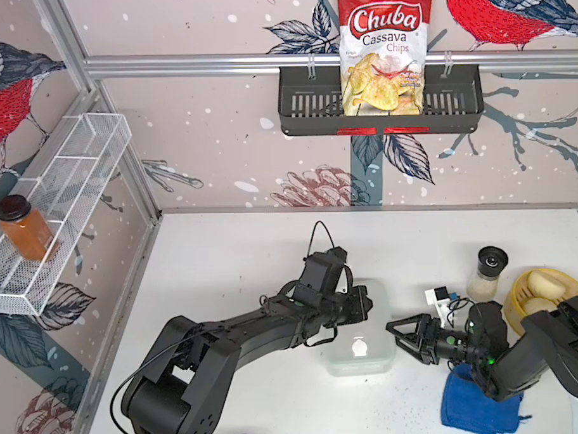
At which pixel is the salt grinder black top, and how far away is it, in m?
(492, 261), 0.977 m
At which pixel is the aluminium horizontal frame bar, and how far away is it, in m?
(108, 65), 0.956 m
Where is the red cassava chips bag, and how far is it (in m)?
(383, 25), 0.864 m
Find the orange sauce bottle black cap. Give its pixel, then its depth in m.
(24, 229), 0.673 m
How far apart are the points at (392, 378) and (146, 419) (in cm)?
53.8
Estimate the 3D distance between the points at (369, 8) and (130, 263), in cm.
83.3
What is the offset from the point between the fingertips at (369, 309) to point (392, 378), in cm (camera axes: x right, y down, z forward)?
4.7, 13.6, -1.6
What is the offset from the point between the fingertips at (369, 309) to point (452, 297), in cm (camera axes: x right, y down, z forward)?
16.7, -2.8, -1.8
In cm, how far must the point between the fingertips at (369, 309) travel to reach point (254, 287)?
29.3
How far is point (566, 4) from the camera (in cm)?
89.9
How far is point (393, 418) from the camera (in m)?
0.879
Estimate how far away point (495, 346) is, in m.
0.805
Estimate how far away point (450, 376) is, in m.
0.914
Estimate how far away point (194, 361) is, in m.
0.550
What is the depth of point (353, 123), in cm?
94.7
